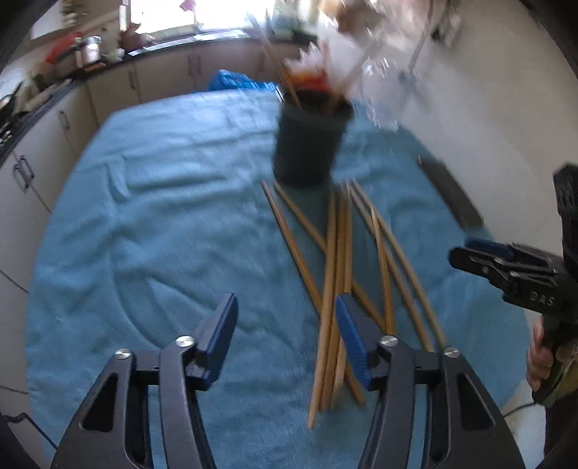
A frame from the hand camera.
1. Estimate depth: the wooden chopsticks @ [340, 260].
7.9 inches.
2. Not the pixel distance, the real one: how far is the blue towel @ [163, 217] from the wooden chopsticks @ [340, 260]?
7.1 inches.
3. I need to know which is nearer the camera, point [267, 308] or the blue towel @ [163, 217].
Point [267, 308].
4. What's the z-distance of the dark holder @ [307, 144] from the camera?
8.0 inches.
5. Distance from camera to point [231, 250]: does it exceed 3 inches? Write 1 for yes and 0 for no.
1
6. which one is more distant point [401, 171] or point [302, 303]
Point [401, 171].
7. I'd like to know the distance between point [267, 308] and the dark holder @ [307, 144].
6.1 inches.
